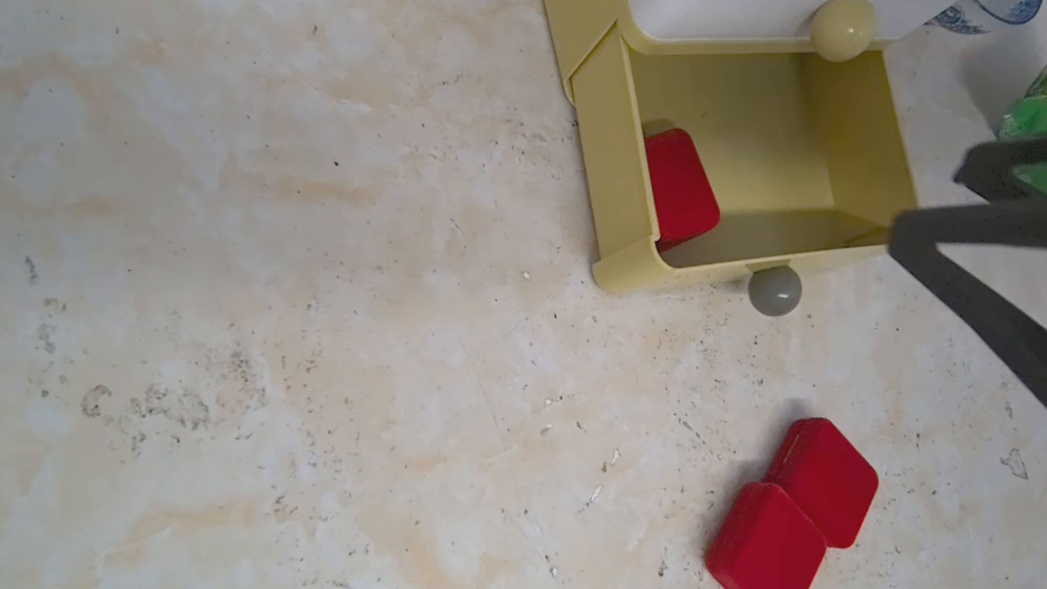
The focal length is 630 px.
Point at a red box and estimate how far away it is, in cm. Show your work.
Location: (819, 468)
Edges: (785, 438), (864, 518)
Size in the image = √((864 - 785)² + (518 - 438)²) = 112 px
Actual size ≈ 6.2 cm
Distance from the camera = focal length × actual size / size in the image = 630 × 6.2 / 112 = 34.9 cm
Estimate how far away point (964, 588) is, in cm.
41.7
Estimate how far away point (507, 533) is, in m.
0.307
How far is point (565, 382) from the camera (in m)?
0.333
